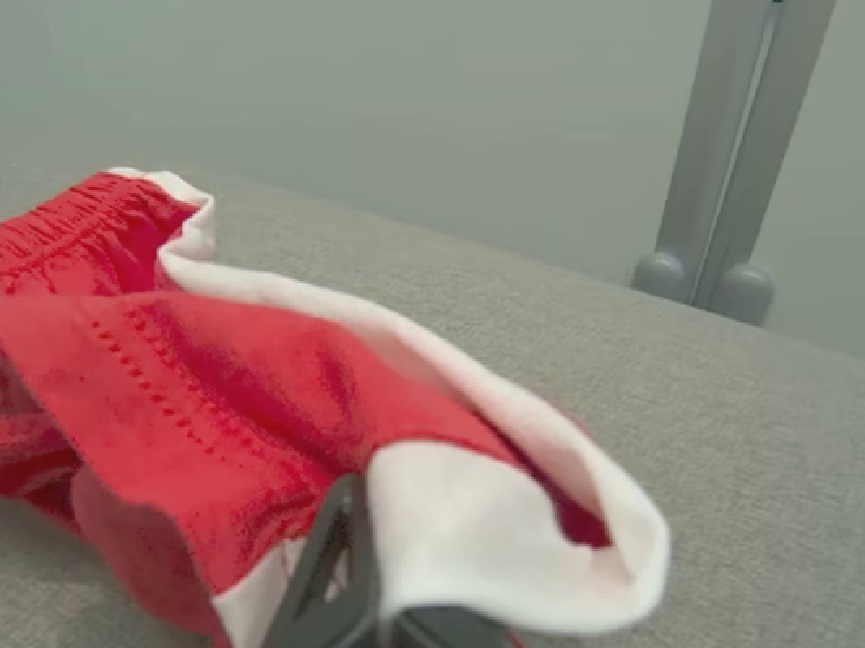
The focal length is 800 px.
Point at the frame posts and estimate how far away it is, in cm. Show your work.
Position in the image: (745, 93)
Edge pixels: (700, 55), (807, 83)
Size in the image = √((807 - 700)² + (83 - 55)²) = 111 px
Actual size ≈ 7.3 cm
Distance from the camera = focal length · actual size / size in the image = 800 · 7.3 / 111 = 52.6 cm
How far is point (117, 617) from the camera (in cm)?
20.5
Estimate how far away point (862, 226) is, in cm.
56.0
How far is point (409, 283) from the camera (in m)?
0.344
